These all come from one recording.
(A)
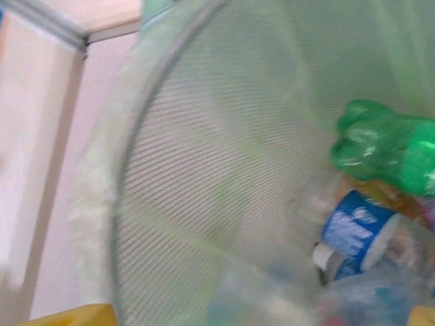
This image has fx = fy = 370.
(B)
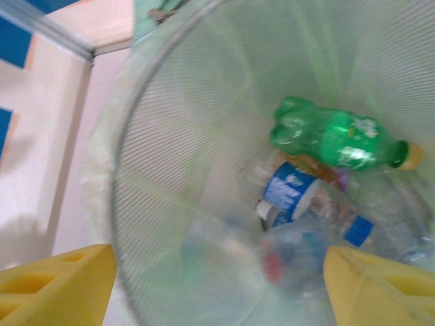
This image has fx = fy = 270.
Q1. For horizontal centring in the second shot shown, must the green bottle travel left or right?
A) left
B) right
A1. A

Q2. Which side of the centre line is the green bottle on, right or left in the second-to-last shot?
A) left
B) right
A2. B

